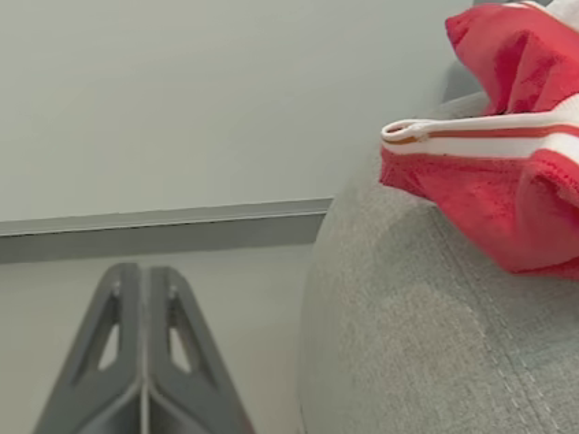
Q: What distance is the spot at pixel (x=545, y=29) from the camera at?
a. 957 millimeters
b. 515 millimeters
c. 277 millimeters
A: c
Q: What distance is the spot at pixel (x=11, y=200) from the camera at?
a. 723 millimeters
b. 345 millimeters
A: a
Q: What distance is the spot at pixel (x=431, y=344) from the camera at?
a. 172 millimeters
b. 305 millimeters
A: b
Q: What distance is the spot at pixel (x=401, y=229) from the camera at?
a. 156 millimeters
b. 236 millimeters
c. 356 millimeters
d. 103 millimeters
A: c
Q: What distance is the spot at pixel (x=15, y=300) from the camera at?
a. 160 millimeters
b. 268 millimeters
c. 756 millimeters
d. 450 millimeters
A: c
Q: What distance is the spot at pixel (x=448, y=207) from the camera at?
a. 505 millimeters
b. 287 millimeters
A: b
